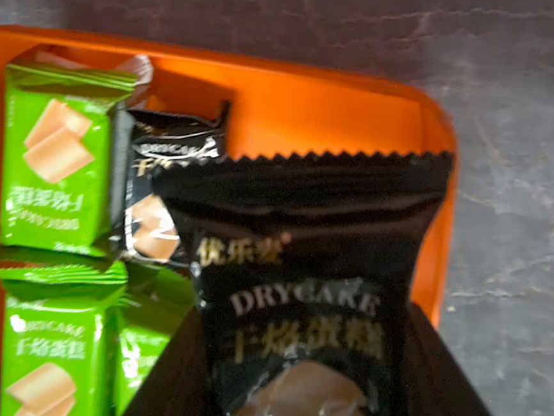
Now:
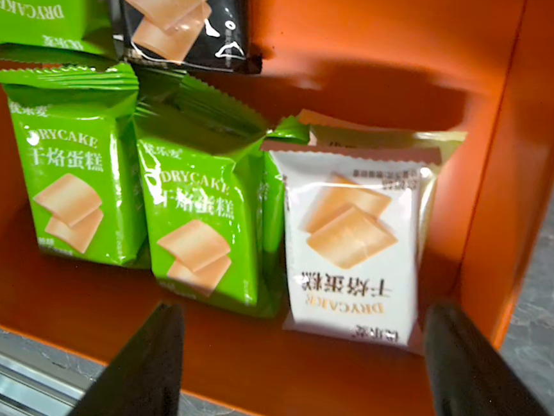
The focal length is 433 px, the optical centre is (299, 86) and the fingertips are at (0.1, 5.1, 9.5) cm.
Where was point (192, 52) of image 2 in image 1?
[176, 253]
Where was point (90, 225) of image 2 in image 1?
[59, 413]
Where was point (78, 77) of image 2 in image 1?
[75, 273]
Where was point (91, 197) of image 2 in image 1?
[66, 385]
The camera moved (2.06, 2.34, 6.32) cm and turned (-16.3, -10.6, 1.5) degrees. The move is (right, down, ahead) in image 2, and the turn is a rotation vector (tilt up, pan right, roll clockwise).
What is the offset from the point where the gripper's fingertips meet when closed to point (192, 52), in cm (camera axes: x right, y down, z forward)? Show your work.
Match in image 1: (176, 253)
Lens distortion: small
Corrected for the turn = (176, 253) rotated by (16.3, 10.6, -1.5) degrees = (267, 121)
Shift in x = 267 - 192 = 75 px
Pixels from centre = 267 - 299 = -32 px
Depth = (focal length * move right - pixels from centre * move ahead) / shift = (433 * 2.06 - (-32) * 6.32) / 75 = (891.98 - (-202.24)) / 75 = 1094.22 / 75 = 14.6 cm
Right of the camera = (x - centre x) * depth / focal length = (192 - 299) * 14.6 / 433 = -3.6 cm
Down from the camera = (y - centre y) * depth / focal length = (52 - 86) * 14.6 / 433 = -1.1 cm
Offset = (right, down, depth) - fingertips = (-3.6, -1.1, 14.6) - (0.1, 5.1, 9.5) = (-3.7, -6.2, 5.1) cm
Between the fingers? no
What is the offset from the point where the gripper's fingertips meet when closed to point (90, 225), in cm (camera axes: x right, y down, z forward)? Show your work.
Match in image 1: (59, 413)
Lens distortion: small
Corrected for the turn = (59, 413) rotated by (16.3, 10.6, -1.5) degrees = (186, 239)
Shift in x = 186 - 90 = 96 px
Pixels from centre = 186 - 299 = -113 px
Depth = (focal length * move right - pixels from centre * move ahead) / shift = (433 * 2.06 - (-113) * 6.32) / 96 = (891.98 - (-714.16)) / 96 = 1606.14 / 96 = 16.7 cm
Right of the camera: about -8.1 cm
Down from the camera: about 5.0 cm
Offset = (right, down, depth) - fingertips = (-8.1, 5.0, 16.7) - (0.1, 5.1, 9.5) = (-8.2, -0.1, 7.2) cm
Between the fingers? no
